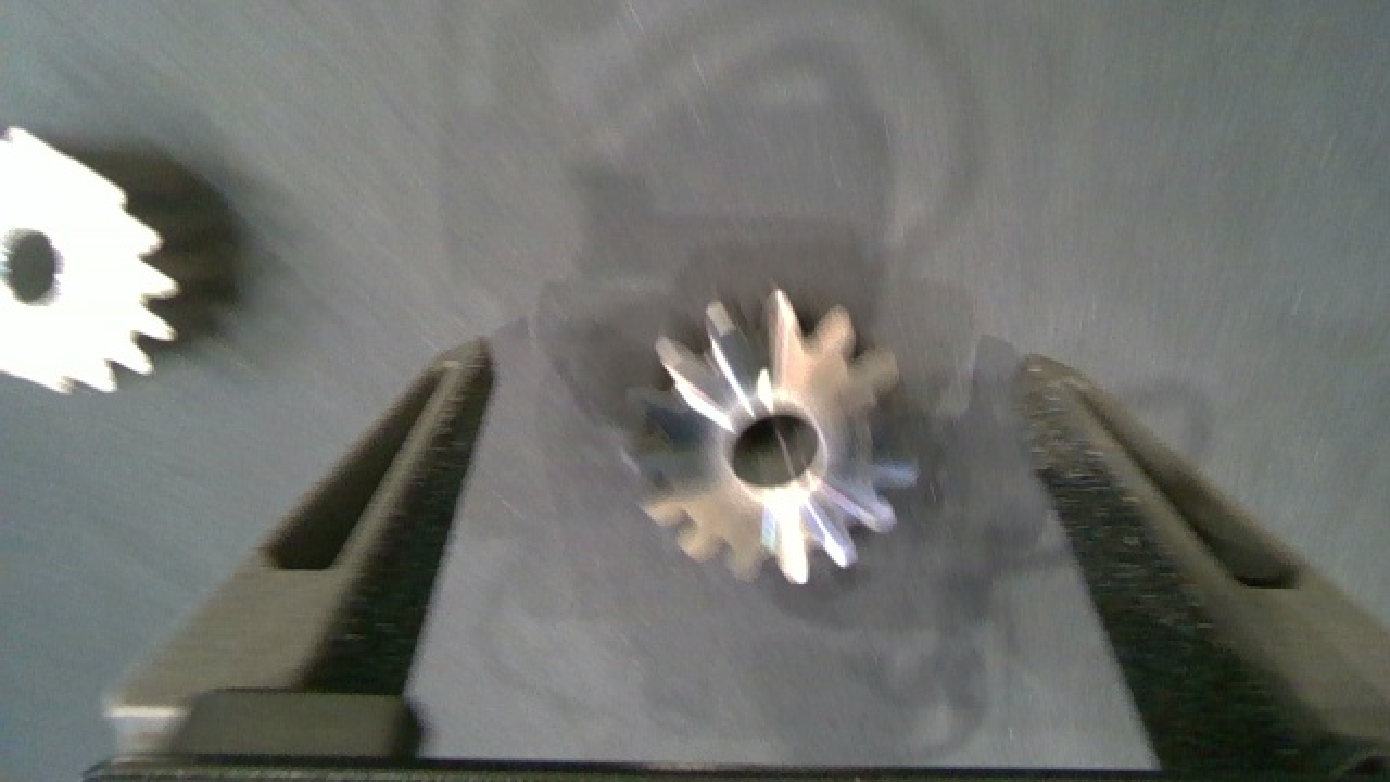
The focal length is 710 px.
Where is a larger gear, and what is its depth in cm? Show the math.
Position in the image: (774, 400)
Endpoints: (754, 342), (795, 581)
Size in the image = √((795 − 754)² + (581 − 342)²) = 242 px
Real size ≈ 4.5 cm
Depth = focal length × real size ÷ size in the image = 710 × 4.5 ÷ 242 = 13.2 cm
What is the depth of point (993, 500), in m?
0.158
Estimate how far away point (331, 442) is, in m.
0.153
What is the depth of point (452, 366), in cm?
11.3
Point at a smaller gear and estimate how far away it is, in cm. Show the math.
Position in the image: (79, 289)
Endpoints: (89, 170), (89, 385)
Size in the image = 385 − 170 = 215 px
Real size ≈ 3.9 cm
Depth = focal length × real size ÷ size in the image = 710 × 3.9 ÷ 215 = 12.9 cm
